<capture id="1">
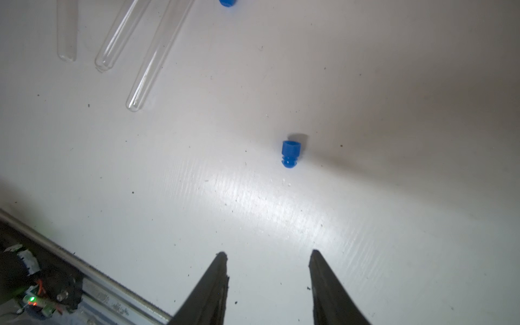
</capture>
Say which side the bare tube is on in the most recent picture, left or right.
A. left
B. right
A
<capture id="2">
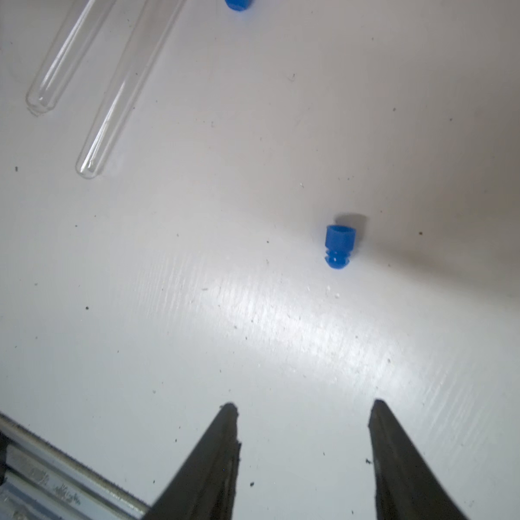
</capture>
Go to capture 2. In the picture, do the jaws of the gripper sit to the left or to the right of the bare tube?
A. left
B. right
B
